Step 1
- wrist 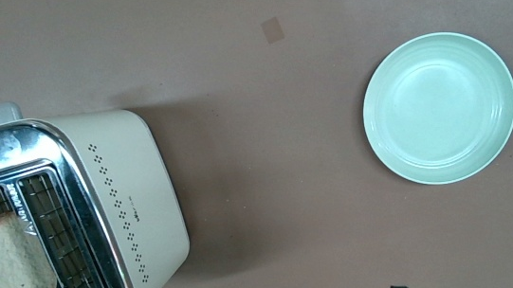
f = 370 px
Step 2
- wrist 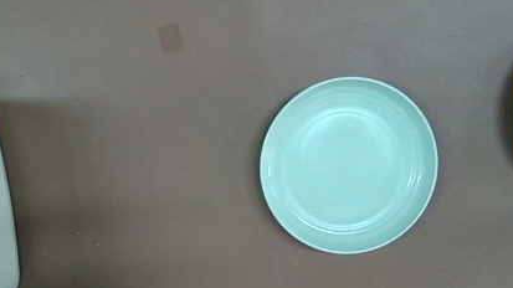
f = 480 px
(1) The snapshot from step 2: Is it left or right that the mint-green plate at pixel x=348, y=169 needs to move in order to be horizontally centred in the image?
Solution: Left.
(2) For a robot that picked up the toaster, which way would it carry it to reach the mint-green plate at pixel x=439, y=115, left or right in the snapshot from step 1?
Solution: Right.
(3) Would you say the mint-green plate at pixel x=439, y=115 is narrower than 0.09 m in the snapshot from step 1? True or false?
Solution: False.
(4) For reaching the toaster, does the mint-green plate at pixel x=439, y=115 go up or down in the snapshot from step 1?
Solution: Down.
